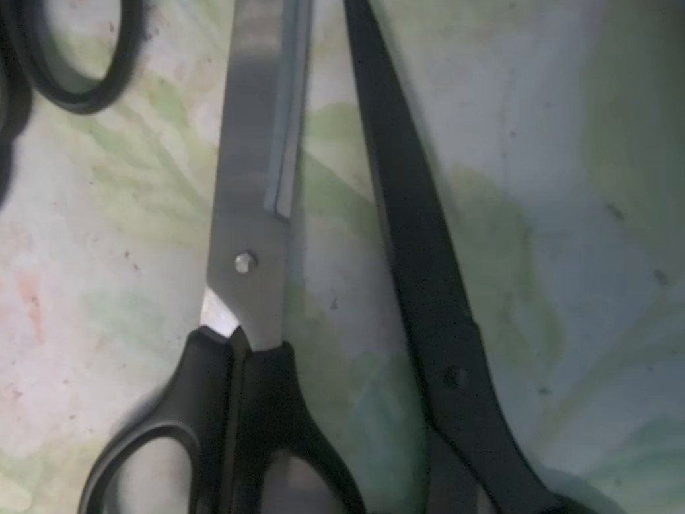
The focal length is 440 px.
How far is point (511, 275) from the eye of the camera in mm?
106

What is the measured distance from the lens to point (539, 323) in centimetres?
10.8

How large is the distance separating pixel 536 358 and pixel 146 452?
0.093m

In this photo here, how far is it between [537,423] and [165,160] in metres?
0.101

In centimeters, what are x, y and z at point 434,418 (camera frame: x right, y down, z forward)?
(1.9, 3.3, 10.2)

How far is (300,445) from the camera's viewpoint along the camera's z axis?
0.323 feet

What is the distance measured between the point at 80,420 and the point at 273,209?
0.069m

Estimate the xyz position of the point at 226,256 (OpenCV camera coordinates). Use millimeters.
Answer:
(-26, 0, 96)

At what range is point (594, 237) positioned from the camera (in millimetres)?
107

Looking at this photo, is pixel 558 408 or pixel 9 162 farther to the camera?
pixel 558 408

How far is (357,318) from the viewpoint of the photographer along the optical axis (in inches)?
4.08

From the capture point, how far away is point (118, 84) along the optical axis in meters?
0.088

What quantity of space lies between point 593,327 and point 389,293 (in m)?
0.044

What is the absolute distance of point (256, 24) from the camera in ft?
0.306

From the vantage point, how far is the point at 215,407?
9.4 cm

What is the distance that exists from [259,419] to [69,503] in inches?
2.30

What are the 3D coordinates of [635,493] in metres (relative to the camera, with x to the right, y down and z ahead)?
(0.065, 0.051, 0.116)

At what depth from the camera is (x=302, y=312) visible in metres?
0.102

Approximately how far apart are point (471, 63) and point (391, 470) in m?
0.086
